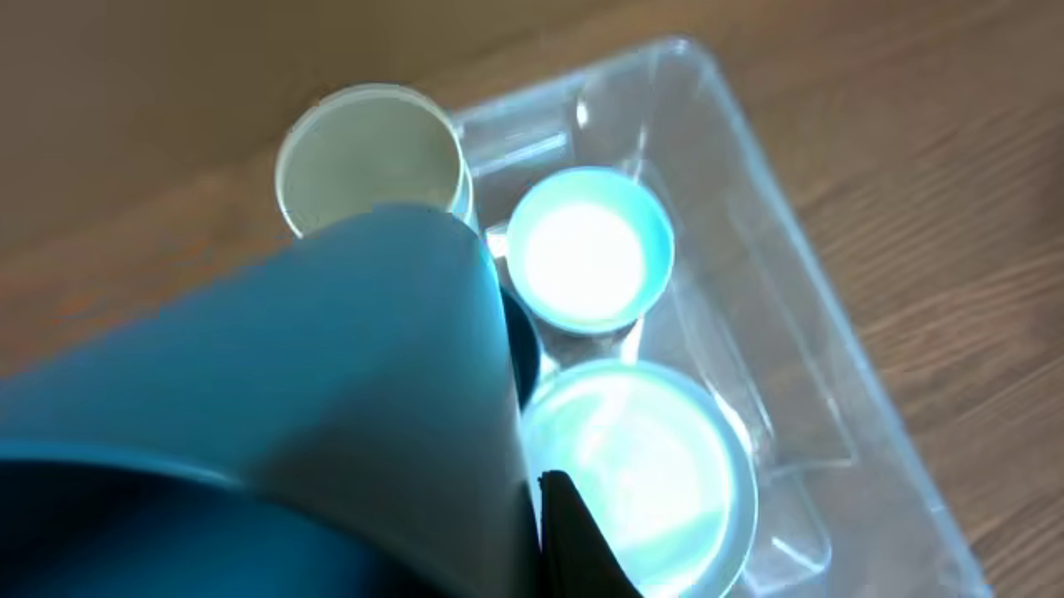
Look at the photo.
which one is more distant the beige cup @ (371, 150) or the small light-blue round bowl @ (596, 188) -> The small light-blue round bowl
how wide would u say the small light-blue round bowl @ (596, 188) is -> Around 0.121 m
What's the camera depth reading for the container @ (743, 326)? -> Around 0.439 m
